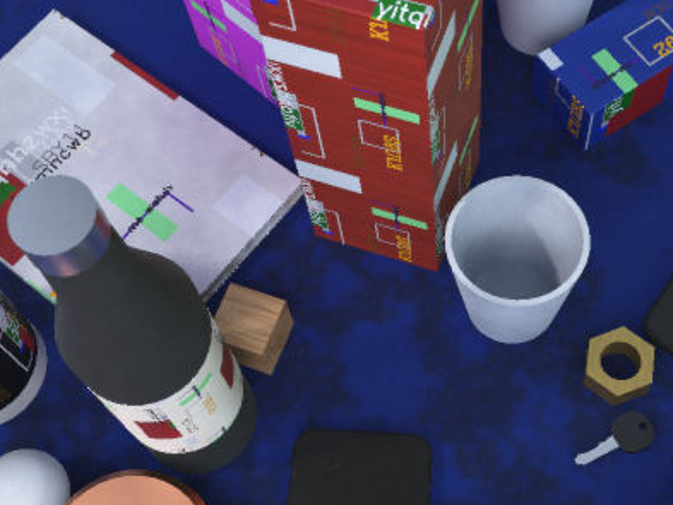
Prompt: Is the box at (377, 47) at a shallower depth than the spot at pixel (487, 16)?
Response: yes

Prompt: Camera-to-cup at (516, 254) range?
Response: 59.8 cm

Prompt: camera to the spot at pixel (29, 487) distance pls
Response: 54.3 cm

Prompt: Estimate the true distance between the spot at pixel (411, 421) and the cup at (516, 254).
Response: 10.4 cm

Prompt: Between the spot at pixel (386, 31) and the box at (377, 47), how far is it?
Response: 1.2 cm

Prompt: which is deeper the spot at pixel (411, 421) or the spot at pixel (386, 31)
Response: the spot at pixel (411, 421)

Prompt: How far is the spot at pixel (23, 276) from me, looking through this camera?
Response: 62.4 cm

